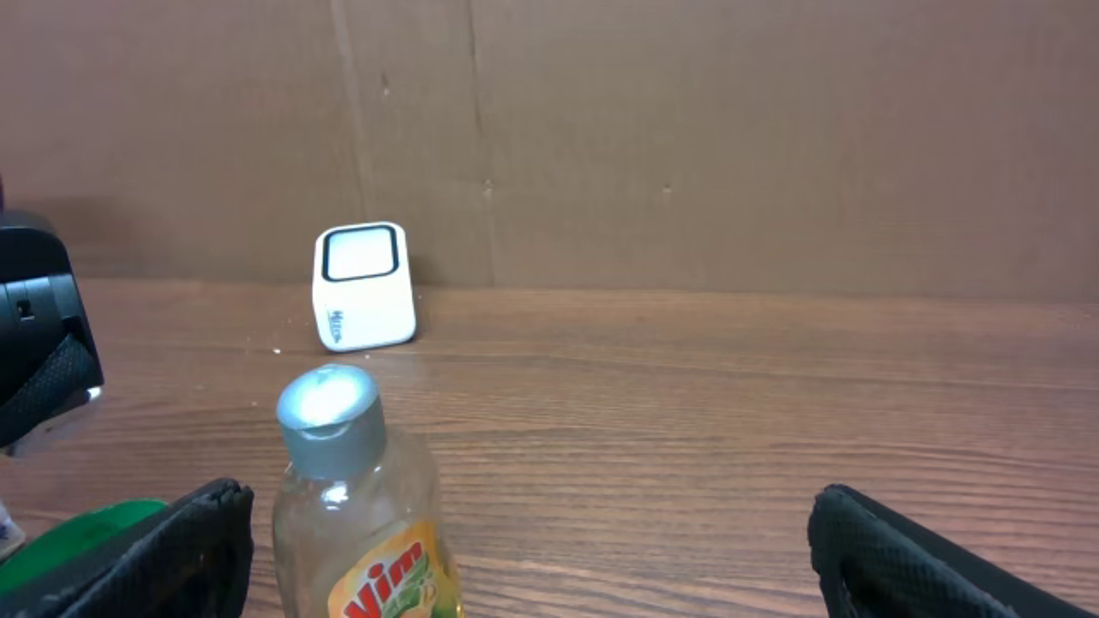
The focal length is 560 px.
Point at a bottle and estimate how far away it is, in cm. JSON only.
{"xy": [364, 563], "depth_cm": 17.8}
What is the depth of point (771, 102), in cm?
52.4
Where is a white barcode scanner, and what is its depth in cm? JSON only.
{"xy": [364, 308], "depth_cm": 51.0}
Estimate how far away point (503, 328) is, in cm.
55.8
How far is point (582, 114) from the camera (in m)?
0.559
